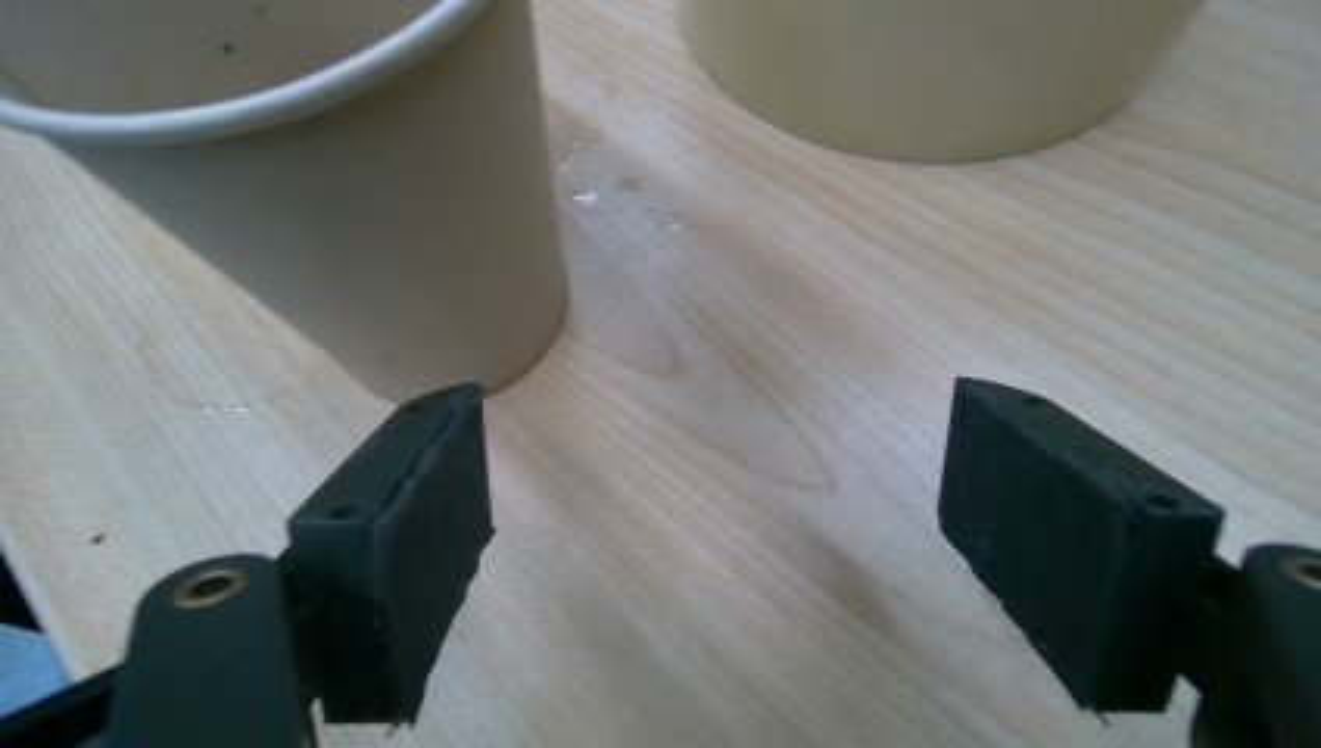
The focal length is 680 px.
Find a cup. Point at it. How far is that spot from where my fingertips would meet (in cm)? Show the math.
Where the fingertips would meet: at (712, 413), depth ≈ 11.2 cm
Cup: at (939, 82), depth ≈ 14.6 cm
Forward = object depth - fingertip depth = 14.6 - 11.2 = 3.4 cm
Right of the fingertips ≈ 5.2 cm
Down from the fingertips ≈ -7.0 cm
Distance = √(forward² + right² + down²) = √(3.4² + 5.2² + (-7.0)²) = 9.4 cm
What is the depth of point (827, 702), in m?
0.113
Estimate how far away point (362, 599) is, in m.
0.063
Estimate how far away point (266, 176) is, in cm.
7.5
